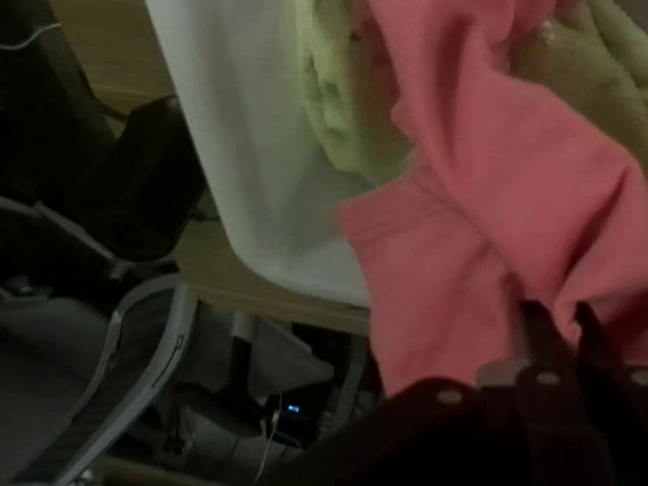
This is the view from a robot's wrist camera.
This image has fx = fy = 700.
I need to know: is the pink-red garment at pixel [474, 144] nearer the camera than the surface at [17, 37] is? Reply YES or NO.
YES
